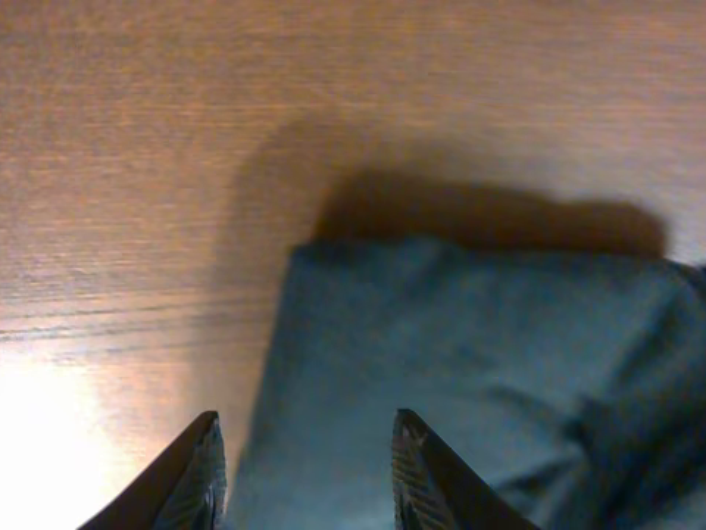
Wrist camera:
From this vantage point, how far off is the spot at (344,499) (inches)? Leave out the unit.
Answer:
8.2
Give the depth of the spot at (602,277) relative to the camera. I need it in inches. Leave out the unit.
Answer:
7.9
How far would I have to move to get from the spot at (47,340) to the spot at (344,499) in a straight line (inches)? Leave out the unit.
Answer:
6.4
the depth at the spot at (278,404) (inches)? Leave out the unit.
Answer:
7.9
